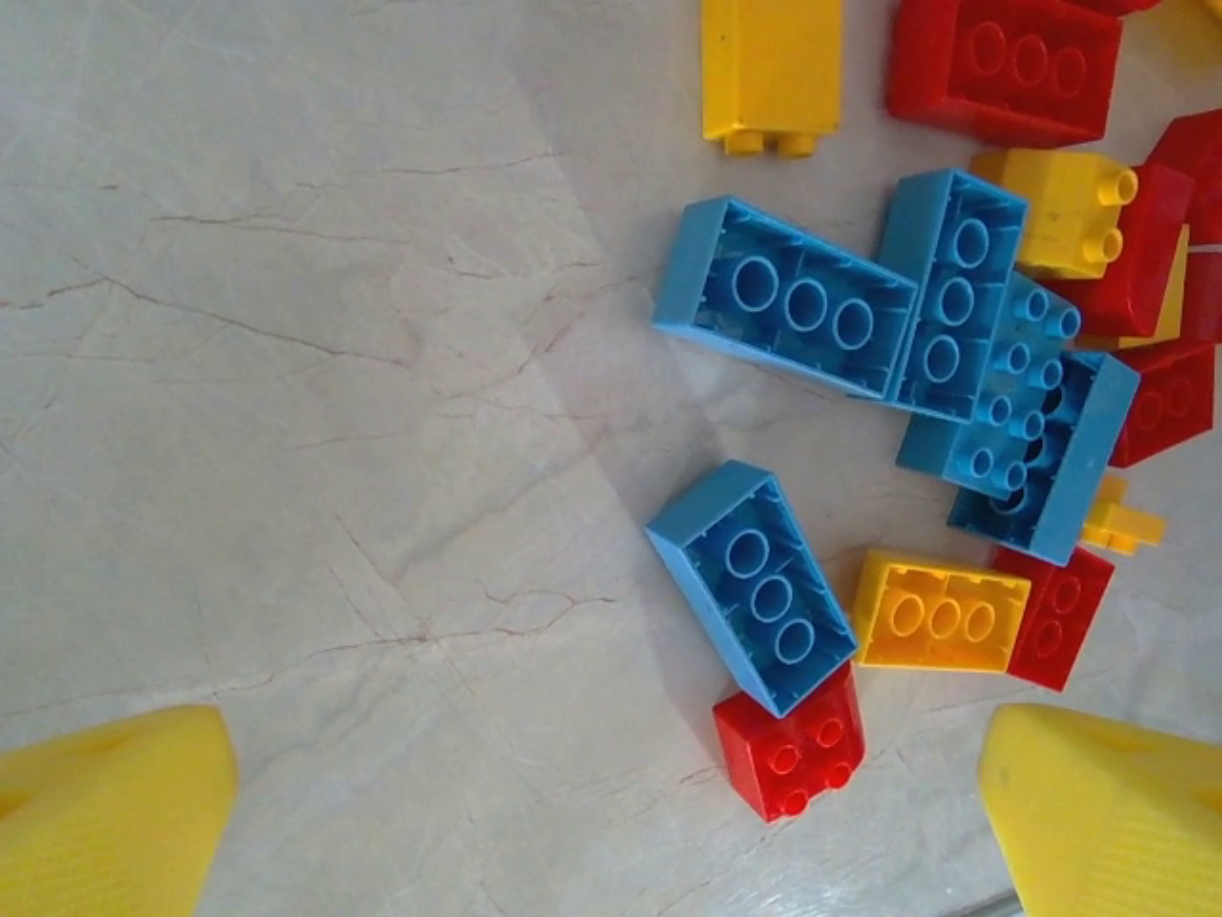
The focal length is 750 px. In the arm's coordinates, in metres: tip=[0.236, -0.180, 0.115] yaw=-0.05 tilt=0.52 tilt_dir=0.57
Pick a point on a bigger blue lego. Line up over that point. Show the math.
Bigger blue lego: pixel (728, 539)
Going straight down, the gripper lands at: (429, 548)
Offset right in the picture ~ 0.070 m
Offset up in the picture ~ 0.000 m
Picture right, in the arm's axes = (cos(yaw), sin(yaw)) = (cos(-0.05), sin(-0.05)) = (0.999, -0.050)
Picture up, in the arm's axes = (-sin(yaw), cos(yaw)) = (0.050, 0.999)
Move = offset right * picture right + offset up * picture up = 0.070 * (0.999, -0.050) + 0.000 * (0.050, 0.999) = (0.070, -0.004) m
New position = tip + move = (0.236, -0.180) + (0.070, -0.004) = (0.306, -0.184) m
Length of the move = sqrt(0.070**2 + (-0.004)**2) = 0.070 m
Lined up before the move (within 0.02 m)? 0.070 >= 0.02, so no
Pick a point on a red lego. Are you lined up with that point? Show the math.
Red lego: pixel (783, 763)
Going straight down, the gripper lands at: (429, 548)
Offset right in the picture ~ 0.092 m
Offset up in the picture ~ -0.069 m
Picture right, in the arm's axes = (cos(yaw), sin(yaw)) = (cos(-0.05), sin(-0.05)) = (0.999, -0.050)
Picture up, in the arm's axes = (-sin(yaw), cos(yaw)) = (0.050, 0.999)
Move = offset right * picture right + offset up * picture up = 0.092 * (0.999, -0.050) + (-0.069) * (0.050, 0.999) = (0.088, -0.074) m
New position = tip + move = (0.236, -0.180) + (0.088, -0.074) = (0.324, -0.254) m
Length of the move = sqrt(0.088**2 + (-0.074)**2) = 0.115 m
Lined up (within 0.02 m)? 0.115 >= 0.02, so no
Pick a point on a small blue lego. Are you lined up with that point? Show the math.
Small blue lego: pixel (978, 453)
Going straight down, the gripper lands at: (429, 548)
Offset right in the picture ~ 0.152 m
Offset up in the picture ~ 0.017 m
Picture right, in the arm's axes = (cos(yaw), sin(yaw)) = (cos(-0.05), sin(-0.05)) = (0.999, -0.050)
Picture up, in the arm's axes = (-sin(yaw), cos(yaw)) = (0.050, 0.999)
Move = offset right * picture right + offset up * picture up = 0.152 * (0.999, -0.050) + 0.017 * (0.050, 0.999) = (0.153, 0.009) m
New position = tip + move = (0.236, -0.180) + (0.153, 0.009) = (0.389, -0.171) m
Length of the move = sqrt(0.153**2 + 0.009**2) = 0.153 m
Lined up (within 0.02 m)? 0.153 >= 0.02, so no
